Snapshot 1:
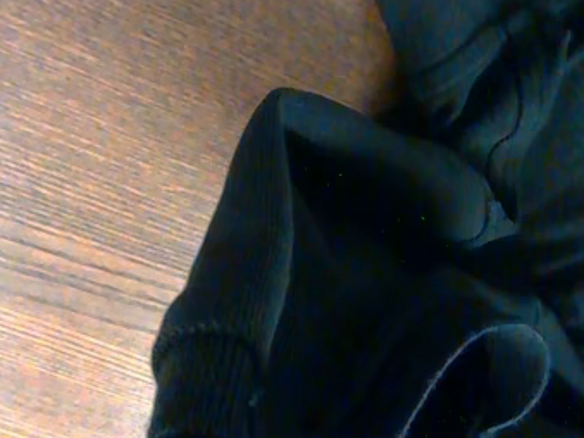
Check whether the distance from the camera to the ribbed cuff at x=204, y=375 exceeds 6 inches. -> no
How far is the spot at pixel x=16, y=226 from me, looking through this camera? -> Along the camera's viewing axis, the spot at pixel x=16, y=226 is 8 inches out.
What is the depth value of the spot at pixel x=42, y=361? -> The distance from the camera to the spot at pixel x=42, y=361 is 9 inches.
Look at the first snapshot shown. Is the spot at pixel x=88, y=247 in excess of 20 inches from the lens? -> no
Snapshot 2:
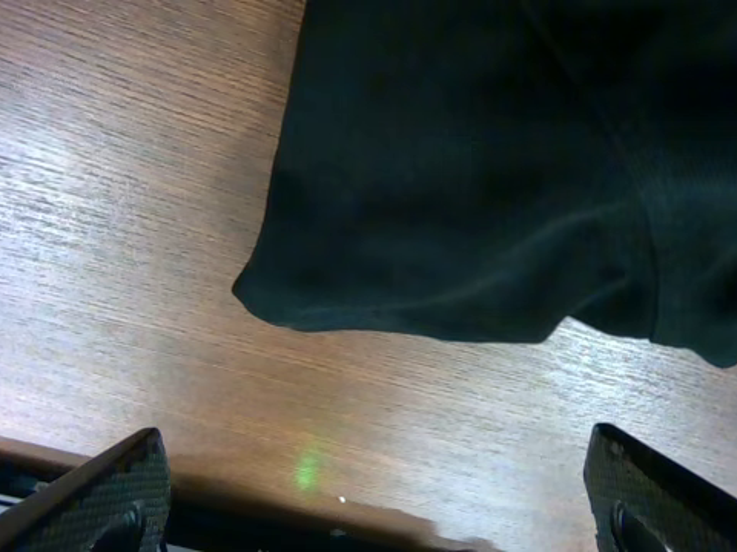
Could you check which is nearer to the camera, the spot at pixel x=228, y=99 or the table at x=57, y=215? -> Checking the spot at pixel x=228, y=99 against the table at x=57, y=215, the one with less depth is the spot at pixel x=228, y=99.
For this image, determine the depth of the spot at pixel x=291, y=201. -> The spot at pixel x=291, y=201 has a depth from the camera of 6 inches.
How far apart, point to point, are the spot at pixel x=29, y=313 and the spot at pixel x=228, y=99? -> As the crow flies, the spot at pixel x=29, y=313 to the spot at pixel x=228, y=99 is 6 inches.
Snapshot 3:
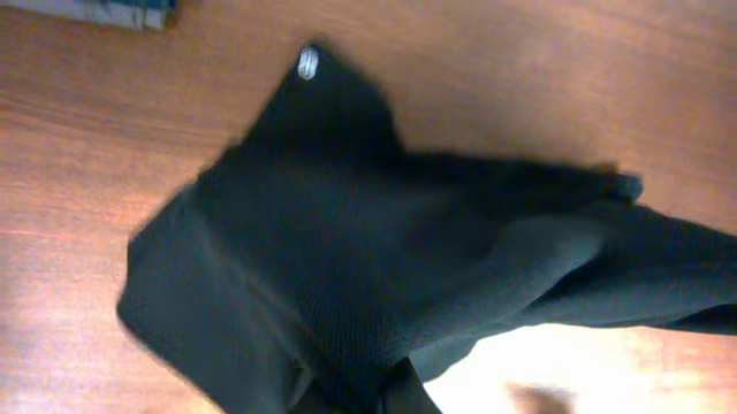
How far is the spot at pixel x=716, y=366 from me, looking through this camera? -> The depth of the spot at pixel x=716, y=366 is 24 inches.
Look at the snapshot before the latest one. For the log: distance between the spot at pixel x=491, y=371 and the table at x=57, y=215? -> The straight-line distance between the spot at pixel x=491, y=371 and the table at x=57, y=215 is 8 inches.
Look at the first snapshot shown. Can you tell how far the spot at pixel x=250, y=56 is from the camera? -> The scene depth at the spot at pixel x=250, y=56 is 8 inches.
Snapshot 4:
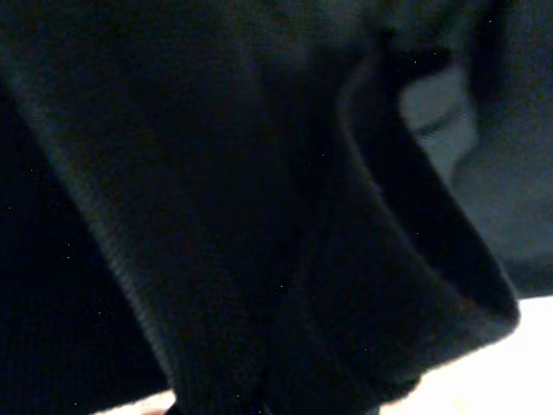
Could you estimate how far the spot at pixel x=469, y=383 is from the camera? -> The camera sees the spot at pixel x=469, y=383 at a depth of 12 inches.
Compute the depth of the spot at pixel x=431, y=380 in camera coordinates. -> The camera sees the spot at pixel x=431, y=380 at a depth of 12 inches.
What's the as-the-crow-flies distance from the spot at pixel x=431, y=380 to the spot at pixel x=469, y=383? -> The spot at pixel x=469, y=383 lies at a distance from the spot at pixel x=431, y=380 of about 1 inch.
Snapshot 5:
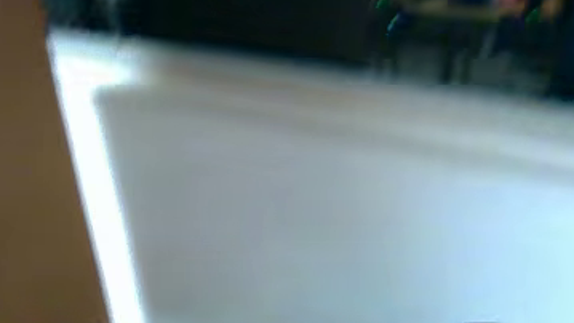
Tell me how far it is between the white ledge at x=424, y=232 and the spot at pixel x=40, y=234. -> Going straight from the white ledge at x=424, y=232 to the spot at pixel x=40, y=234 covers 13 inches.
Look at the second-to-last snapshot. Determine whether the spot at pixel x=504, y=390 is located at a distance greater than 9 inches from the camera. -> yes
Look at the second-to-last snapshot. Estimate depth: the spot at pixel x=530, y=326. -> In camera coordinates, the spot at pixel x=530, y=326 has a depth of 10 inches.
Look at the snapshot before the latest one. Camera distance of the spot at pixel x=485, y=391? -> The z-distance from the camera to the spot at pixel x=485, y=391 is 12 inches.
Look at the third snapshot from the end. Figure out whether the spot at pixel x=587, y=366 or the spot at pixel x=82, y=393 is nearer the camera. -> In the comparison between the spot at pixel x=82, y=393 and the spot at pixel x=587, y=366, the closer to the camera is the spot at pixel x=82, y=393.
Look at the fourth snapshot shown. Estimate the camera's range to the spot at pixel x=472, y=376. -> The distance from the camera to the spot at pixel x=472, y=376 is 11 inches.
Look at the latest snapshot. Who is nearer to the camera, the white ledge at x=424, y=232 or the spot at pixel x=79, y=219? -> Of the white ledge at x=424, y=232 and the spot at pixel x=79, y=219, the lower depth value goes to the white ledge at x=424, y=232.
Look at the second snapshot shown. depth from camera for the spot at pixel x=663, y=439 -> Along the camera's viewing axis, the spot at pixel x=663, y=439 is 10 inches out.
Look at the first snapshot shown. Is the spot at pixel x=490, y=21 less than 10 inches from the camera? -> yes
